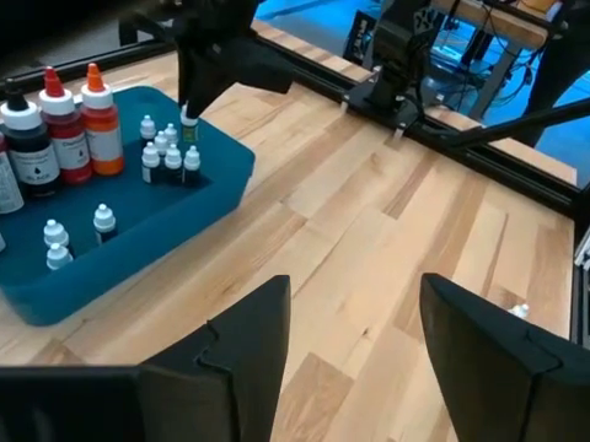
The distance from the camera to the spot at (423, 224) comes out to 20.2 inches.
The range from the camera to the spot at (294, 337) is 14.2 inches.
The camera sees the spot at (558, 209) at a depth of 23.6 inches.
The spot at (558, 209) and the spot at (294, 318) sit about 19.2 inches from each other.
